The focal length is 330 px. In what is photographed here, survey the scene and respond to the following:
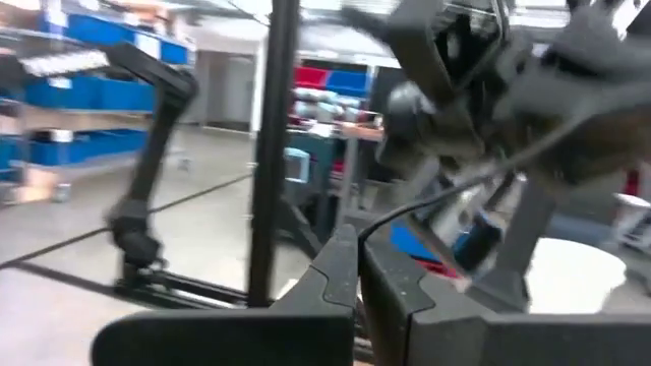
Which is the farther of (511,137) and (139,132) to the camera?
(139,132)

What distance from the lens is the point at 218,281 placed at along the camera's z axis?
2.023 m

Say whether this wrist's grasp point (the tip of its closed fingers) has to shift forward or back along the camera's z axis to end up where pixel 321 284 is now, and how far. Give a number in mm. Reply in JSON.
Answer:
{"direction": "back", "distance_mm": 42}

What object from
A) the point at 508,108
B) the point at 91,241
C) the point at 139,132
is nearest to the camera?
the point at 508,108

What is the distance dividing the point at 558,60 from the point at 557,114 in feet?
0.102

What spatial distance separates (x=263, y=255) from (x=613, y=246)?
2842mm

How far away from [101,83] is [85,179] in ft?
3.613

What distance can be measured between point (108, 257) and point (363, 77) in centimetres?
282.2

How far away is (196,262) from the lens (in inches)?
86.82

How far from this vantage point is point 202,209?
3.121m

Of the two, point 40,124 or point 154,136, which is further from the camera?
point 40,124

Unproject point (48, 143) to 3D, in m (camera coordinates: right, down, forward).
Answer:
(-2.454, -0.361, 2.863)

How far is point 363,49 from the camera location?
4026 mm

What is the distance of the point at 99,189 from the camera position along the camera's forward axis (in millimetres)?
3297

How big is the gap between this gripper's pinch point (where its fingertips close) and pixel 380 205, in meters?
2.748

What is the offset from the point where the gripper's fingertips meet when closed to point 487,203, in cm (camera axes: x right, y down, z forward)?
(6.6, -0.9, 4.8)

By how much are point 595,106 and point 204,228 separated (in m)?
2.865

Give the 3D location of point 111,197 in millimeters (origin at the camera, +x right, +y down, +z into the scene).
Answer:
(-2069, 124, 3130)

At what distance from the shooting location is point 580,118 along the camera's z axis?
124 millimetres

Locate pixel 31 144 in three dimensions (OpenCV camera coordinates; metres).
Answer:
(-2.542, -0.343, 2.794)

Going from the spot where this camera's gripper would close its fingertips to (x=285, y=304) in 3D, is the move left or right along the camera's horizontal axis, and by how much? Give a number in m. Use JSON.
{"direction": "left", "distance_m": 0.018}

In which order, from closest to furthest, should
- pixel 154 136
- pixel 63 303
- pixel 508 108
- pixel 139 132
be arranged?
pixel 508 108, pixel 154 136, pixel 63 303, pixel 139 132

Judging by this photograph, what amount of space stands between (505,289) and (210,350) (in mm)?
513

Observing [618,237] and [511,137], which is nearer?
[511,137]

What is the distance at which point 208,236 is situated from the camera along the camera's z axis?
102.12 inches

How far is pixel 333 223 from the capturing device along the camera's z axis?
8.599 ft

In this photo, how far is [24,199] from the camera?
2.788 meters
